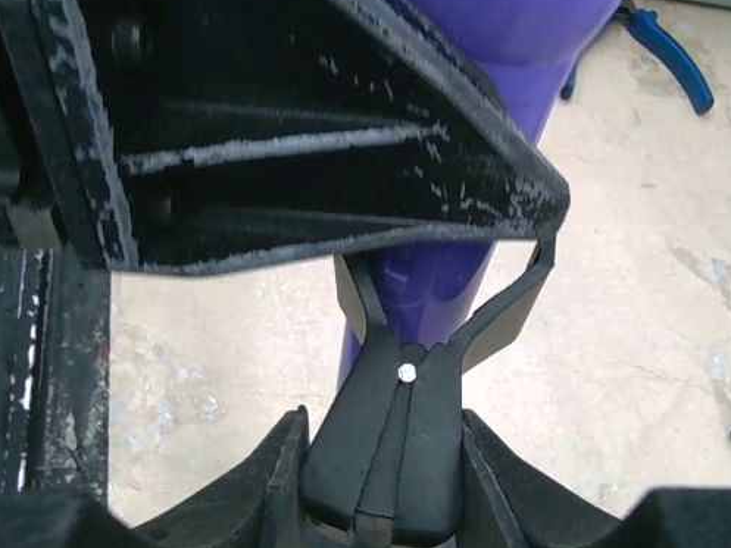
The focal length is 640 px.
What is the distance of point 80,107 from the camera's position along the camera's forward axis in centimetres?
8.8

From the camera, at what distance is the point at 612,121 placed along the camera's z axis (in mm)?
484

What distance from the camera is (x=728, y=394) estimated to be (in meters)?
0.374

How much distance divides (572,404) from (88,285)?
0.297m

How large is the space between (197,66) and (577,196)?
1.277 ft

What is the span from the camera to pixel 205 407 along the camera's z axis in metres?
0.354

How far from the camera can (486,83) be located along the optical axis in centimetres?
10.5

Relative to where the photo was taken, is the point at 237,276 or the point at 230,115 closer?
the point at 230,115

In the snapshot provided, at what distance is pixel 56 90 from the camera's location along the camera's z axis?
0.087 metres

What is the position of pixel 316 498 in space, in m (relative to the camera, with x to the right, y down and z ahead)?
(-0.006, 0.030, 0.086)

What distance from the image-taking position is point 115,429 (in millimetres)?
343

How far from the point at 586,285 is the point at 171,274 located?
1.132ft

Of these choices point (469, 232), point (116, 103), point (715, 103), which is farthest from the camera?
point (715, 103)

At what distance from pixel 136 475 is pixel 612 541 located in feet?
1.112

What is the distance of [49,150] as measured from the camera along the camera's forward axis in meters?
0.093

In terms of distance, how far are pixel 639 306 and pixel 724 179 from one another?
14.2 cm

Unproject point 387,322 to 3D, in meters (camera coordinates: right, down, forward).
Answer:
(0.005, 0.011, 0.144)

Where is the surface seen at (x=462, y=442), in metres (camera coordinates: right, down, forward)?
(0.017, 0.030, 0.114)

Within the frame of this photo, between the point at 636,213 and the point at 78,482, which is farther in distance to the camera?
the point at 636,213

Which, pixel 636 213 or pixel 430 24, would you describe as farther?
pixel 636 213

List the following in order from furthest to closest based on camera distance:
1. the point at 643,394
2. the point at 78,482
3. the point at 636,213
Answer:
the point at 636,213, the point at 643,394, the point at 78,482

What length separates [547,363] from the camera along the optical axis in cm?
37.8

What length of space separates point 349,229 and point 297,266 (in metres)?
0.287
